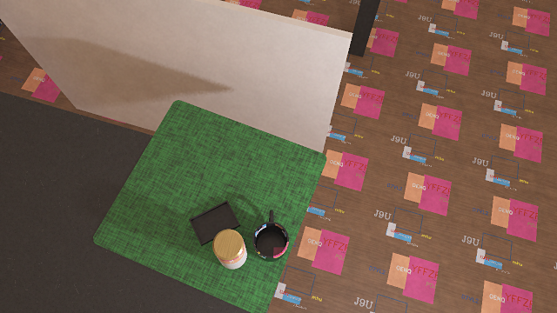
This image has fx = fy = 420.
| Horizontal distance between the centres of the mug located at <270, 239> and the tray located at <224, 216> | 0.146 m |
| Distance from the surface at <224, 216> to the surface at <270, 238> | 0.124 m |
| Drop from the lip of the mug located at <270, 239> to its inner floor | 0.066 m |
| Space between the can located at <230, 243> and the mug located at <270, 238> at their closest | 0.018 m |
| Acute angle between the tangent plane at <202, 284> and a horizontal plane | 1° |
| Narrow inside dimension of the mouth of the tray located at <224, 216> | 0.062 m |
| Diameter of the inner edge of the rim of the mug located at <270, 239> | 0.074 m |
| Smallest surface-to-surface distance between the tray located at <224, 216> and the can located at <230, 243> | 0.021 m |
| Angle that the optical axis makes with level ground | 66° |
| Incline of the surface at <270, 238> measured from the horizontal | 0° |
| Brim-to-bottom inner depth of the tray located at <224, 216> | 0.008 m |
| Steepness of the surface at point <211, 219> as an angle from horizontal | 0° |
